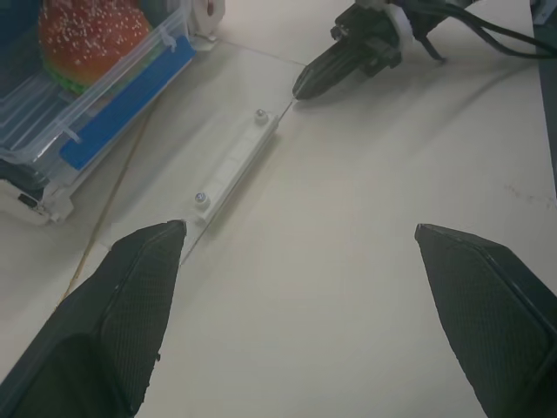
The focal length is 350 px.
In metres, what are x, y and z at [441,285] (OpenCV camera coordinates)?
(0.043, 0.020, 0.089)

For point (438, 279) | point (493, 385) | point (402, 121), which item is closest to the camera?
point (493, 385)

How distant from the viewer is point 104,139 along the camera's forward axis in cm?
30.3

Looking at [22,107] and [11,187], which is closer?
[11,187]

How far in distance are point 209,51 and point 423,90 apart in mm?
258

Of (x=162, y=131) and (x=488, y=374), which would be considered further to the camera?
(x=162, y=131)

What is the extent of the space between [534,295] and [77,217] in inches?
14.35

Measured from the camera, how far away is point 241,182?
0.33 meters

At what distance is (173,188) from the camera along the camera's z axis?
340 mm

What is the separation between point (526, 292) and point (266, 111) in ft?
1.10

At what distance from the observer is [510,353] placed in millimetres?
64

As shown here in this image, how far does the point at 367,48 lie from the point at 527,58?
171mm

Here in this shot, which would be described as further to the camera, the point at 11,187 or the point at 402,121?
the point at 402,121

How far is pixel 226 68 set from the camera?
1.343 feet

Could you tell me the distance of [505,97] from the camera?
1.098 ft

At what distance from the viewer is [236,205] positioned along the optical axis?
32.4 centimetres

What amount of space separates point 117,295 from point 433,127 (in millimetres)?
338

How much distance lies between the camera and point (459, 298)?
0.08 meters

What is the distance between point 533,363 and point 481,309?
0.047 feet

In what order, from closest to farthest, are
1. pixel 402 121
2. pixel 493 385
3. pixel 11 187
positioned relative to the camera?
pixel 493 385
pixel 11 187
pixel 402 121

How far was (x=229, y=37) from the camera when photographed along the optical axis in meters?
0.44

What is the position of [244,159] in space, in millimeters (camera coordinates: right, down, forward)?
(-33, -51, 346)

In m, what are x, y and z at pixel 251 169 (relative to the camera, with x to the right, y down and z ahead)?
(-0.026, -0.041, 0.340)
